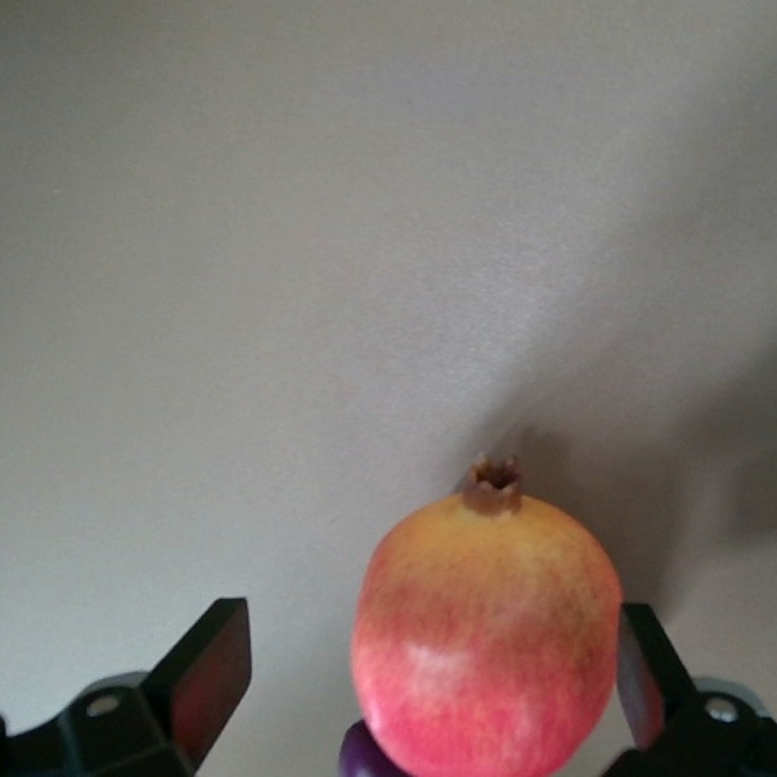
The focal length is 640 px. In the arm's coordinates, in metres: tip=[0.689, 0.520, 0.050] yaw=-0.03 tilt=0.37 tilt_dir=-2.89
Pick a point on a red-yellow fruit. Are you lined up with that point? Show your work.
Red-yellow fruit: pixel (488, 638)
Where the gripper would land: (438, 617)
Gap right in the image ~ 0.018 m
Gap up in the image ~ 0.006 m (measured in the arm's xy plane; from this camera angle, the point appears below the landing spot)
Image right, in the arm's axes = (cos(yaw), sin(yaw)) = (cos(-0.03), sin(-0.03)) = (1.000, -0.030)
Image up, in the arm's axes = (-sin(yaw), cos(yaw)) = (0.030, 1.000)
Move = gap right * image right + gap up * image up = 0.018 * (1.000, -0.030) + 0.006 * (0.030, 1.000) = (0.018, 0.005) m
New position = tip + move = (0.689, 0.520) + (0.018, 0.005) = (0.707, 0.525) m
Distance to move = sqrt(0.018**2 + 0.005**2) = 0.019 m
Lined up (within 0.02 m)? 0.019 < 0.02, so yes
